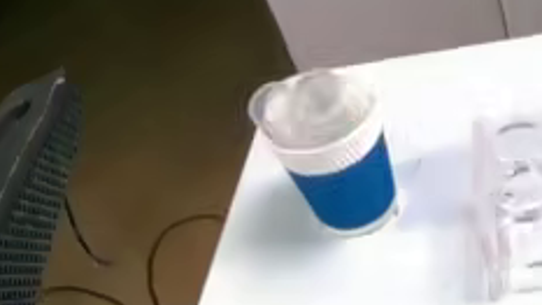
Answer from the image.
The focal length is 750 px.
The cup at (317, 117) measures 2.6 inches across.
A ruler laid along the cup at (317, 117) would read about 4.5 inches.
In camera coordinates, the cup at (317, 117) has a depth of 19.4 inches.
